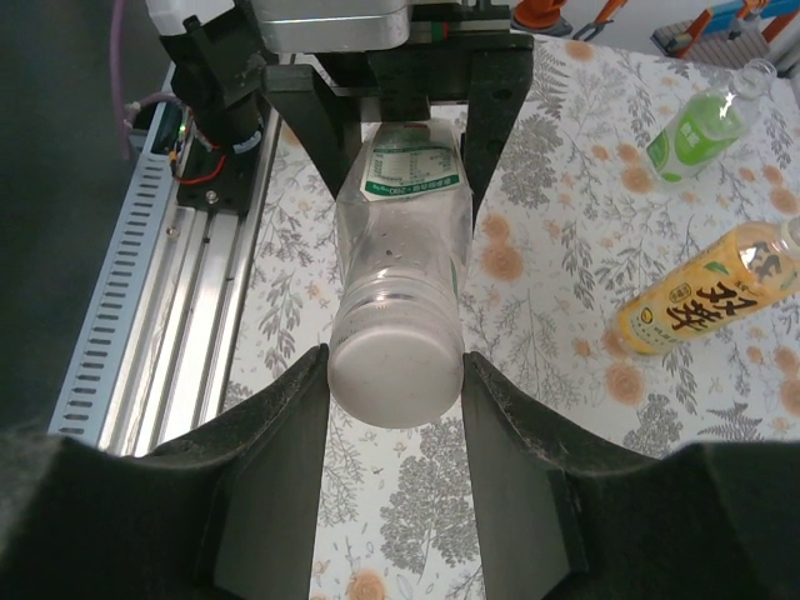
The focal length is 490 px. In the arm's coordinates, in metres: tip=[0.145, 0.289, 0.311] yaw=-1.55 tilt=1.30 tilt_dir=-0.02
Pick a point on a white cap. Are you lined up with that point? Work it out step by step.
White cap: at (395, 365)
Where the gripper would land, going straight down: (396, 361)
Offset right in the picture ~ -0.002 m
Offset up in the picture ~ -0.005 m
Picture right, in the arm's axes = (cos(yaw), sin(yaw)) = (cos(-1.55), sin(-1.55)) = (0.021, -1.000)
Picture up, in the arm's axes = (-sin(yaw), cos(yaw)) = (1.000, 0.021)
Move = offset right * picture right + offset up * picture up = -0.002 * (0.021, -1.000) + (-0.005) * (1.000, 0.021) = (-0.005, 0.002) m
Goal = tip + move = (0.145, 0.289) + (-0.005, 0.002) = (0.140, 0.291) m
Distance to move = sqrt((-0.005)**2 + 0.002**2) = 0.005 m
Lined up (within 0.02 m)? 0.005 < 0.02, so yes
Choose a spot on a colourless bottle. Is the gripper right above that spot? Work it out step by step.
Colourless bottle: at (401, 250)
Where the gripper would land, going straight down: (396, 361)
Offset right in the picture ~ 0.001 m
Offset up in the picture ~ 0.039 m
Picture right, in the arm's axes = (cos(yaw), sin(yaw)) = (cos(-1.55), sin(-1.55)) = (0.021, -1.000)
Picture up, in the arm's axes = (-sin(yaw), cos(yaw)) = (1.000, 0.021)
Move = offset right * picture right + offset up * picture up = 0.001 * (0.021, -1.000) + 0.039 * (1.000, 0.021) = (0.039, 0.000) m
Goal = tip + move = (0.145, 0.289) + (0.039, 0.000) = (0.184, 0.289) m
Distance to move = sqrt(0.039**2 + 0.000**2) = 0.039 m
Lined up (within 0.02 m)? 0.039 >= 0.02, so no
